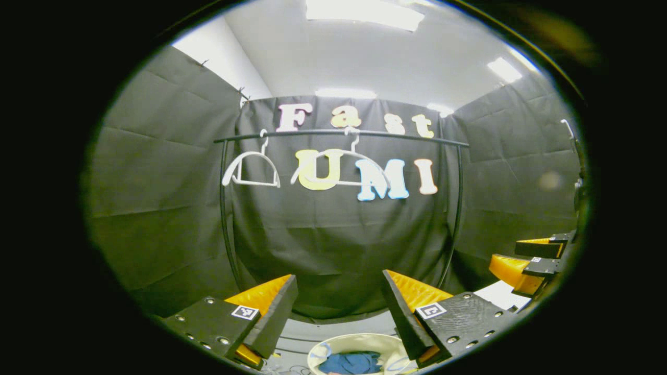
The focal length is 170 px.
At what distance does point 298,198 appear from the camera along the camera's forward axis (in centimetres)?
103.6

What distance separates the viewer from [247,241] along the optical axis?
965 mm

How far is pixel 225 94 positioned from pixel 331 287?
5.988 feet

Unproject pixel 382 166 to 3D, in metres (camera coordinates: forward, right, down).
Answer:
(1.097, 0.335, -0.163)

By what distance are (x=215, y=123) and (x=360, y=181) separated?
1.147 m

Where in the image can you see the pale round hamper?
(334, 345)

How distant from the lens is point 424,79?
1.668 m

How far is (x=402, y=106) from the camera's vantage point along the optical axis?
3.965ft

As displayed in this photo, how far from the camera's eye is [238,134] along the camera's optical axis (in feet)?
3.658

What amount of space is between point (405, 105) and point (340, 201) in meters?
1.106

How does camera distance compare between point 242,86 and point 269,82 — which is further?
point 269,82

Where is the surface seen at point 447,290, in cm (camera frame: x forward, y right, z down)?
(86.9, 94.7, 96.6)

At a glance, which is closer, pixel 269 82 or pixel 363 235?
pixel 363 235

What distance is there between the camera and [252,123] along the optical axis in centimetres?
116.1

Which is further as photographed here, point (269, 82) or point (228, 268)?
point (269, 82)

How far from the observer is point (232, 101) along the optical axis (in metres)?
1.040

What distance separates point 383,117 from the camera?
120.3cm

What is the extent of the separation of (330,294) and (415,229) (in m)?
0.785

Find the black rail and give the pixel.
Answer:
[339,133]
